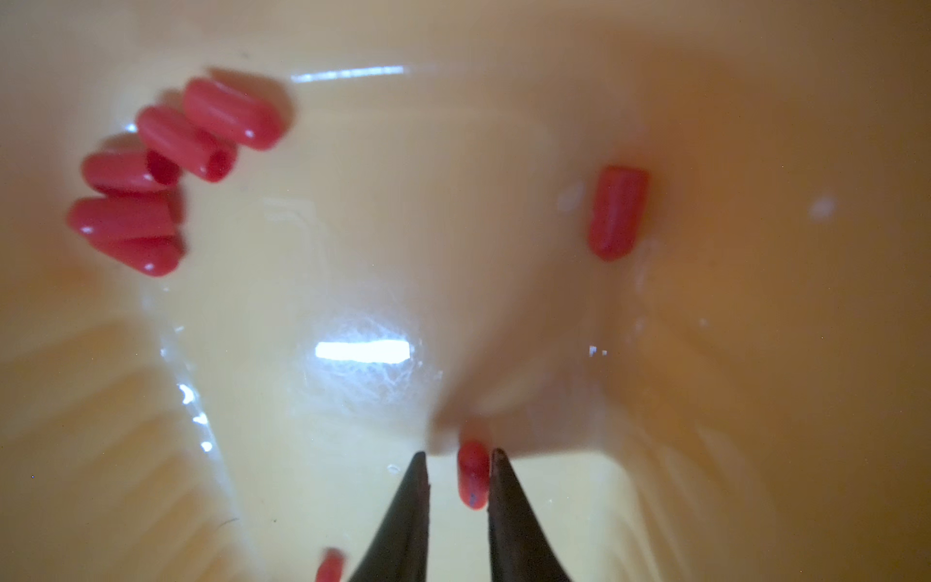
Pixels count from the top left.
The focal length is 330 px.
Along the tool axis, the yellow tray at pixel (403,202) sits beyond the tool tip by 1.5 cm.
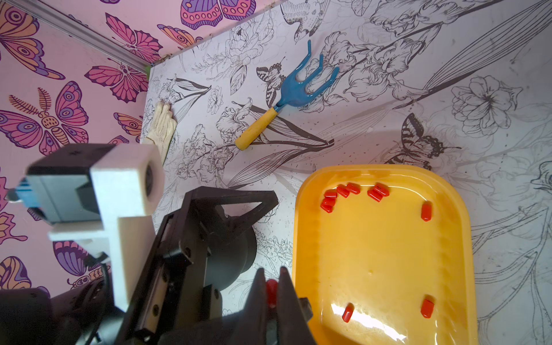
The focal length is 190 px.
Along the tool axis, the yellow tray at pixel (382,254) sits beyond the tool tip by 11.7 cm.
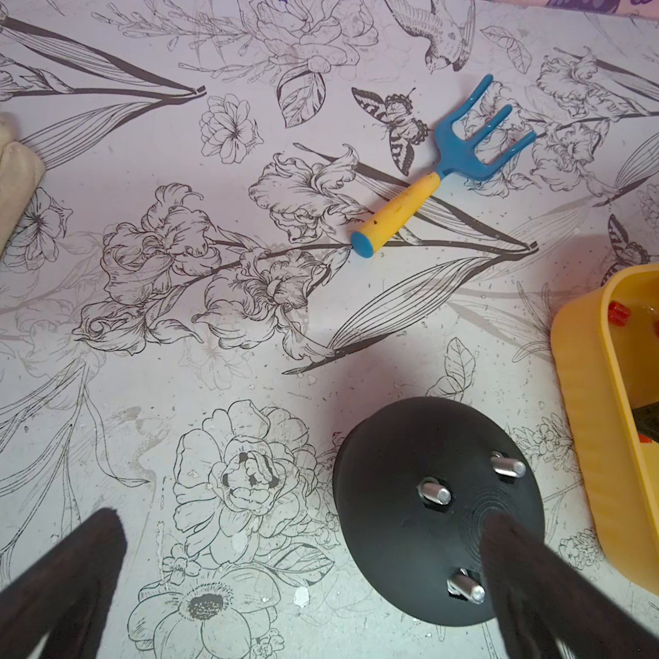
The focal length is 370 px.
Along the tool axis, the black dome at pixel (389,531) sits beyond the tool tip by 5.9 cm.
